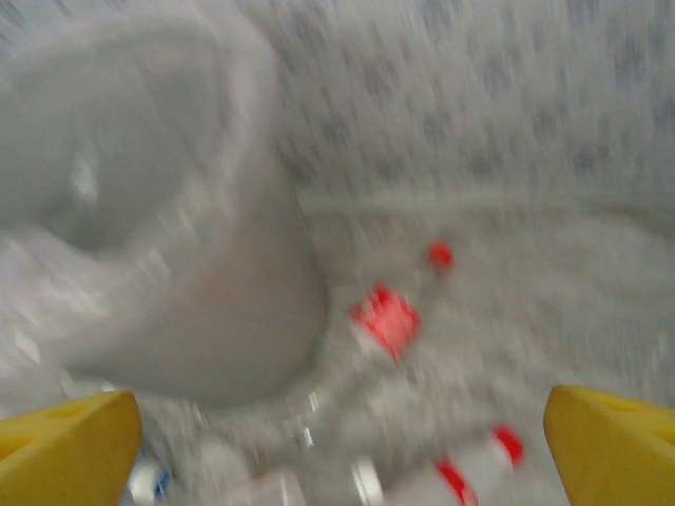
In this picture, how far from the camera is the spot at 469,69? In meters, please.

It's roughly 0.395 m from the lens.

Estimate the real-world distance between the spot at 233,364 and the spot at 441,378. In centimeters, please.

Straight line: 21.0 cm.

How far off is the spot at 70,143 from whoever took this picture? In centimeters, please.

I'd say 35.8 cm.

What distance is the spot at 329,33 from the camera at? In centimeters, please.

The depth is 38.1 cm.

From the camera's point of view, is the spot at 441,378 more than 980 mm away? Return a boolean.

False

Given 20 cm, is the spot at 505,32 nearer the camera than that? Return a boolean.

False

